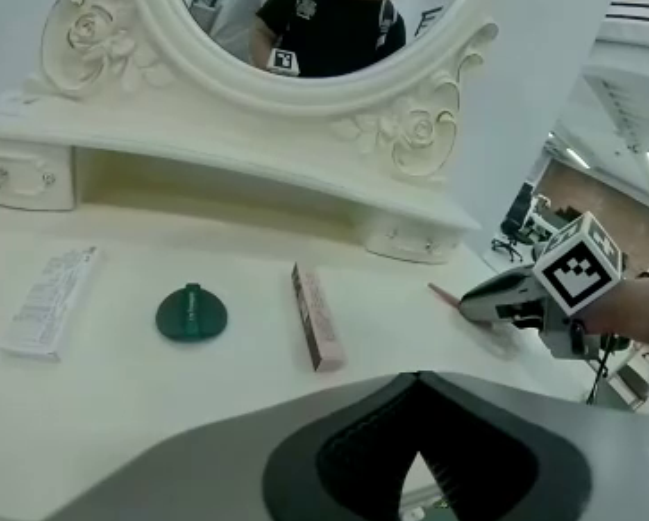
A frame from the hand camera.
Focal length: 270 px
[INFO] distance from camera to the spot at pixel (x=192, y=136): 0.325 meters
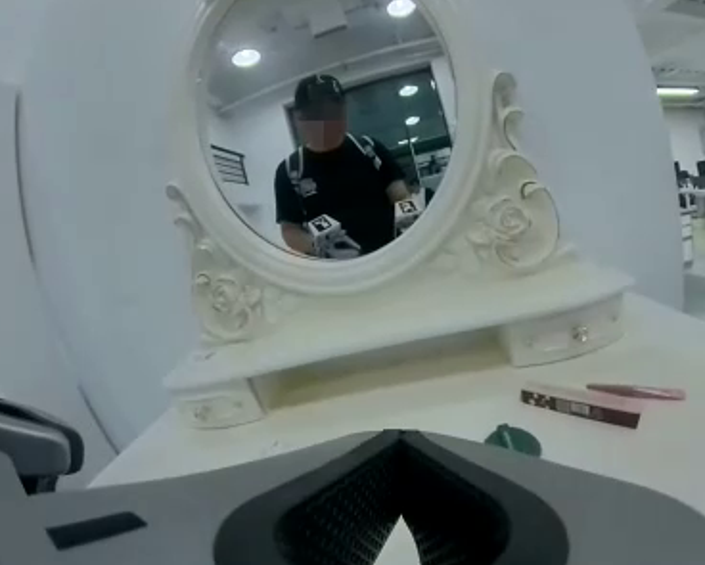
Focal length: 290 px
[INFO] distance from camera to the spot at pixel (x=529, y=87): 0.350 meters
